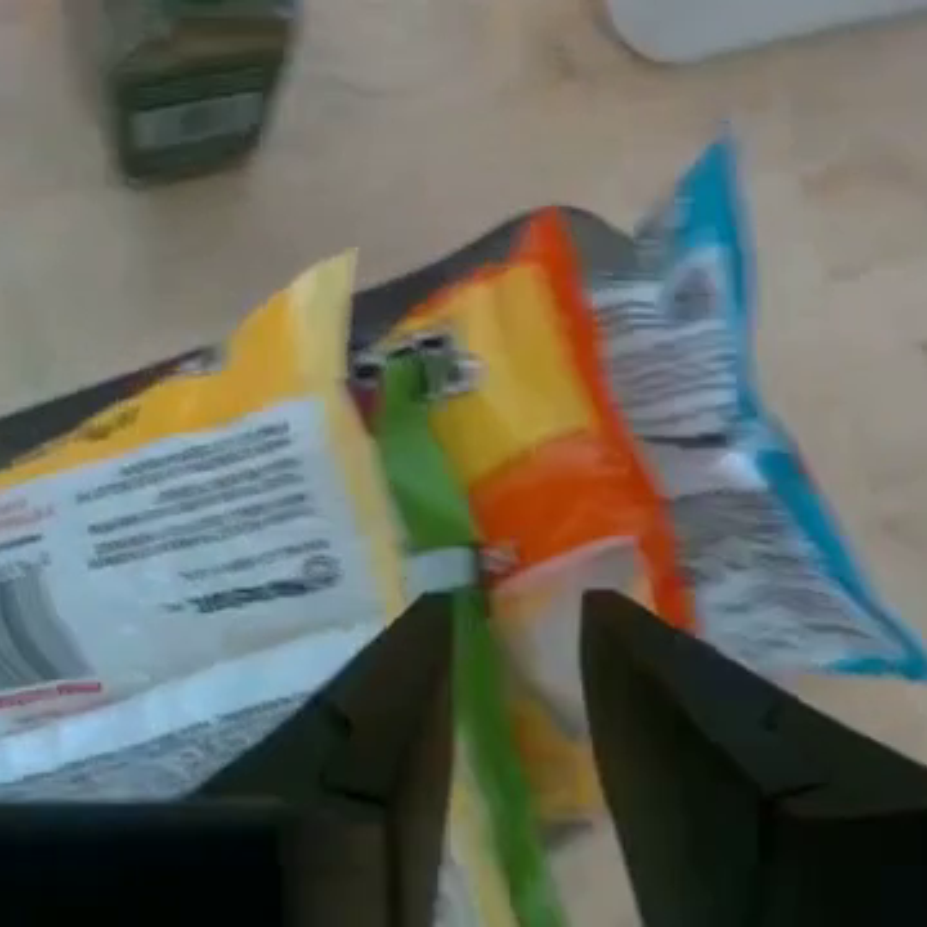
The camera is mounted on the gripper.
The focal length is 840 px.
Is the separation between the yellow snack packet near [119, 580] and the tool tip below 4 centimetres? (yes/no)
No

